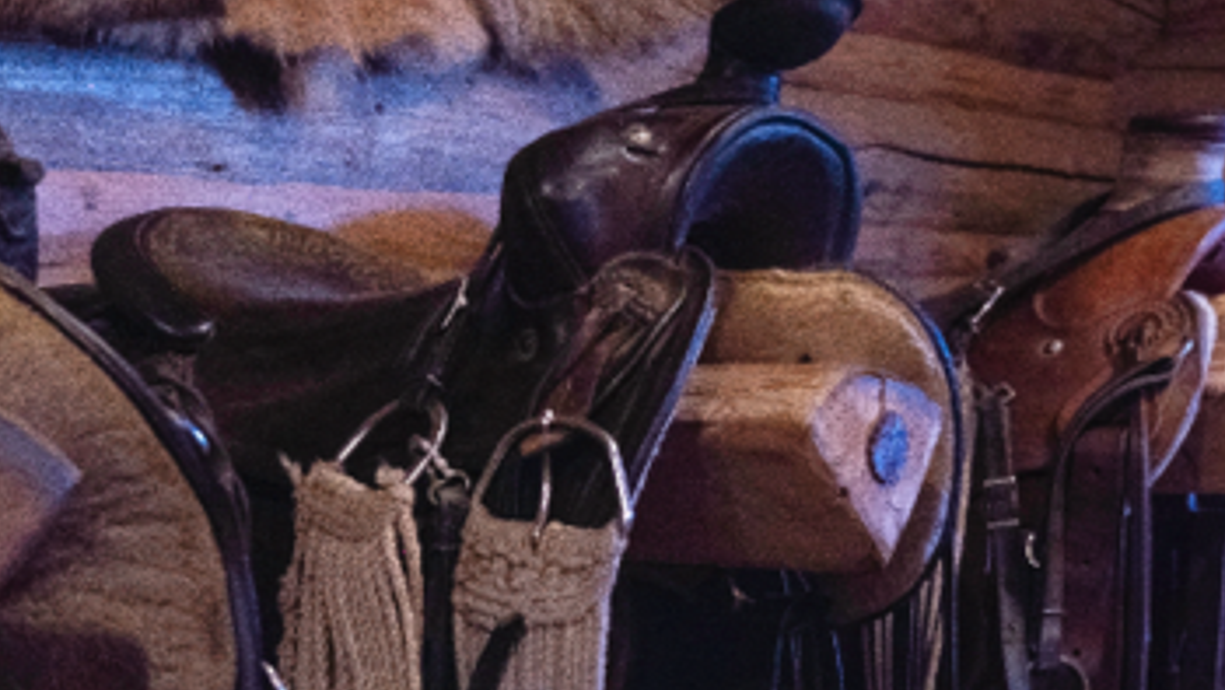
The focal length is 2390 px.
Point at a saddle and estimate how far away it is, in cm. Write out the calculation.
Position in the image: (558, 292)
Endpoints: (124, 348), (852, 250)
Apparent span = sqrt((852 - 124)^2 + (348 - 250)^2) = 735 px
Physical span: about 41.1 cm
Depth = focal length * physical span / apparent span = 2390 * 41.1 / 735 = 133.6 cm
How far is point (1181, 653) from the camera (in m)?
1.997
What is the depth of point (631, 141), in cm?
131.1
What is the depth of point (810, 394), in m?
1.246
